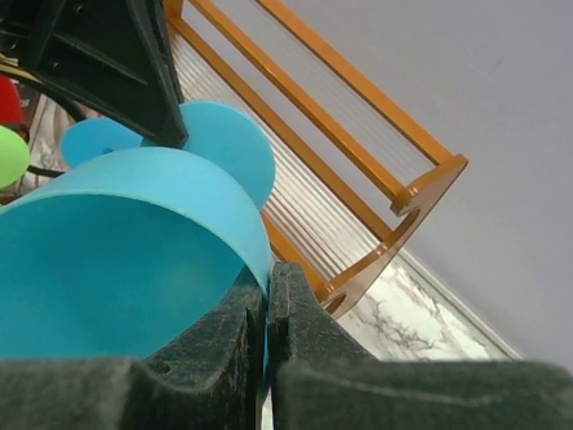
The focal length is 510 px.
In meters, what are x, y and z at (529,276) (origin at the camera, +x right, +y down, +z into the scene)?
(0.338, 0.086, 0.698)

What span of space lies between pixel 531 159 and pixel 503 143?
1.51 inches

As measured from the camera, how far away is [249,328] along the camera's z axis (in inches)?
3.89

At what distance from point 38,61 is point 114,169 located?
14.8 cm

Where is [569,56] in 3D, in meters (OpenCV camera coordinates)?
(0.313, -0.175, 0.549)

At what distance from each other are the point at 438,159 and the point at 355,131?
89 mm

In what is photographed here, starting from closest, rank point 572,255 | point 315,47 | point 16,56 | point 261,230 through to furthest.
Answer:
point 261,230
point 16,56
point 315,47
point 572,255

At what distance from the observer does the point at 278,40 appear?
1.932 feet

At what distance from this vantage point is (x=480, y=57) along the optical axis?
0.616m

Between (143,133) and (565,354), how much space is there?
69.3cm

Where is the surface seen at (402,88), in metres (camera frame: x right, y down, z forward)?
(0.162, -0.178, 0.709)

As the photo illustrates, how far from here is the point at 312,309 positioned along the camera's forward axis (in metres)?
0.104

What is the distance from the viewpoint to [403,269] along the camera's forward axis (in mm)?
794

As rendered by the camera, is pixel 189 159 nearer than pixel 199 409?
No

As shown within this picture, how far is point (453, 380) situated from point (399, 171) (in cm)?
49.3

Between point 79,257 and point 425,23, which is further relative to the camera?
point 425,23

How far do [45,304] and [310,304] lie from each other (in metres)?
0.095

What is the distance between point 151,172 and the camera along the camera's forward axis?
13.6 cm

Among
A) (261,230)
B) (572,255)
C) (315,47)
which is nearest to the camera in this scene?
(261,230)

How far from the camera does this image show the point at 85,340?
16.7 centimetres

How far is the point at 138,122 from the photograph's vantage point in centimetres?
26.2

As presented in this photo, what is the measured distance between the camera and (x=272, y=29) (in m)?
0.585
